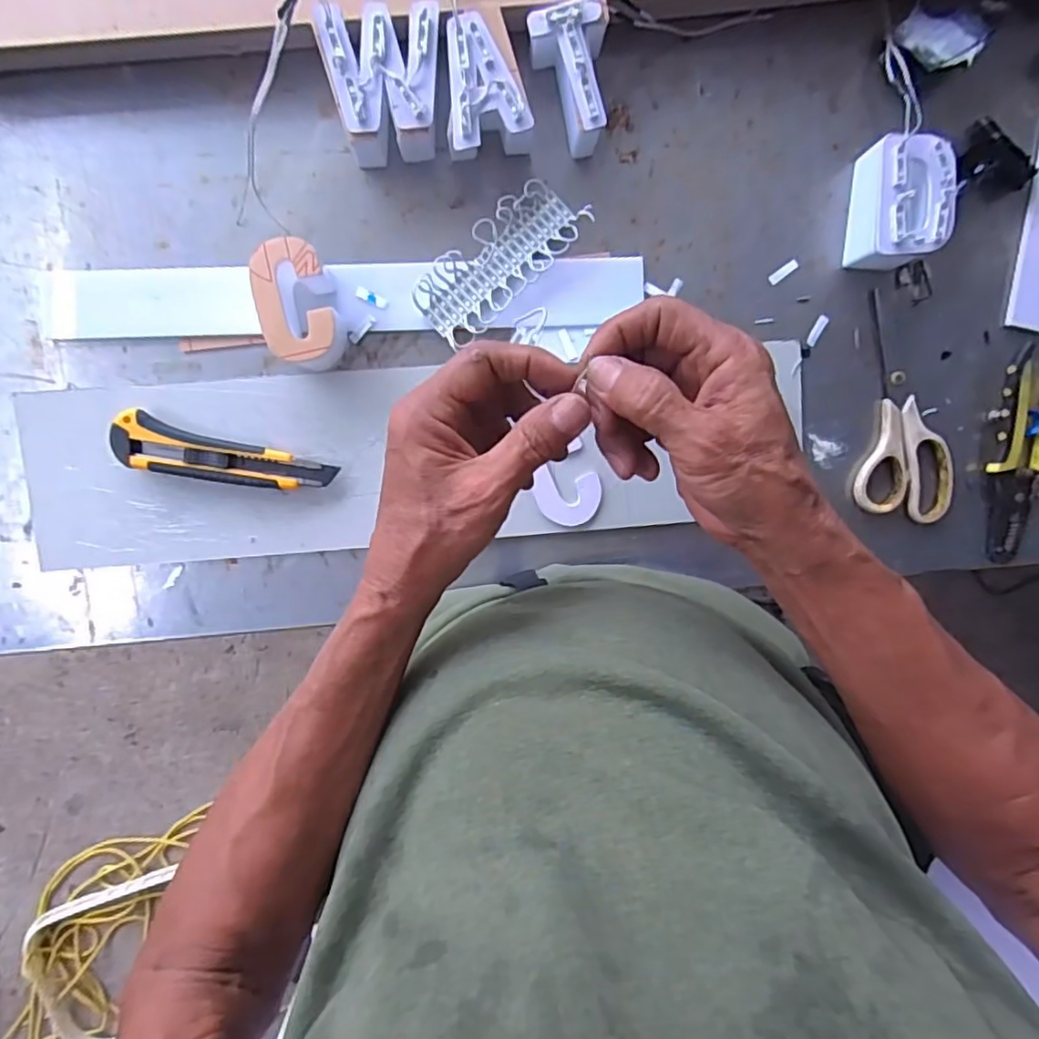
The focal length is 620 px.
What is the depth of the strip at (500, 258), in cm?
47.6
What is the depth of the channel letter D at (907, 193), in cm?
47.0
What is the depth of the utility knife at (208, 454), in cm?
47.5
